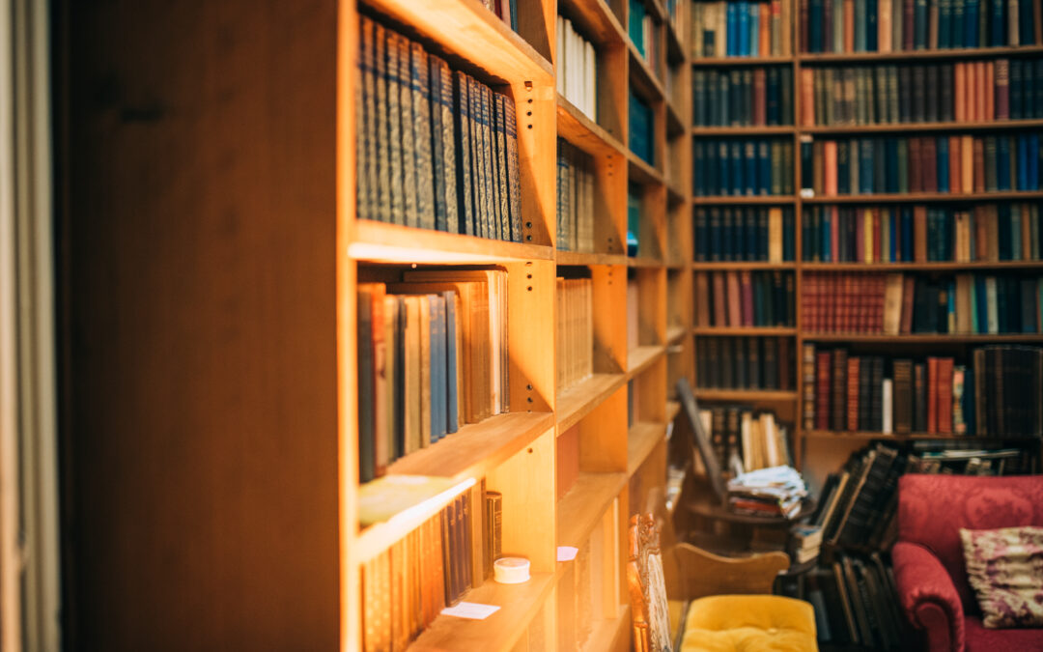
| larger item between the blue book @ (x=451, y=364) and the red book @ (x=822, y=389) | the red book |
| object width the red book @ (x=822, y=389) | 5 cm |
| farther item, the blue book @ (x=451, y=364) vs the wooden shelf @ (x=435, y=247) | the blue book |
